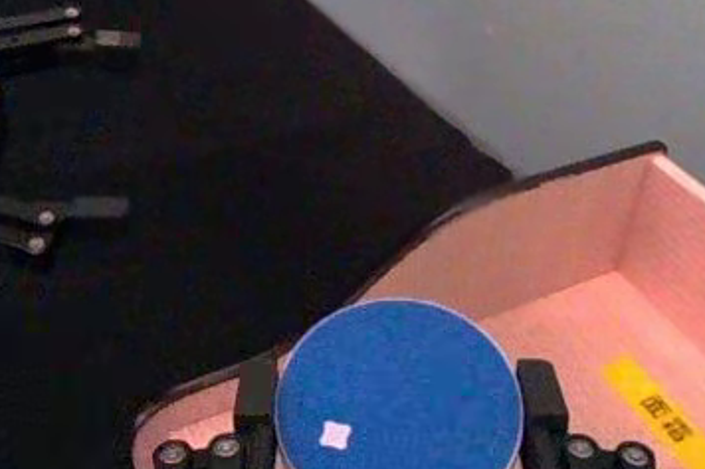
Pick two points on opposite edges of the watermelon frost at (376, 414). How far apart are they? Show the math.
Actual span ≈ 4.7 cm
Edges: (274, 414), (521, 414)
Apparent span = 521 - 274 = 247 px
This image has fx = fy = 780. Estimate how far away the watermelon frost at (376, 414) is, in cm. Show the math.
Depth = focal length * actual span / apparent span = 780 * 4.7 / 247 = 14.8 cm
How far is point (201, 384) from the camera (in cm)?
23.1
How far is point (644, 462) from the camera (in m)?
0.133
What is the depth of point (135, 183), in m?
0.466
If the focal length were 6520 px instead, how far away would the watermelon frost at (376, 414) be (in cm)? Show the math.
Depth = focal length * actual span / apparent span = 6520 * 4.7 / 247 = 124.1 cm
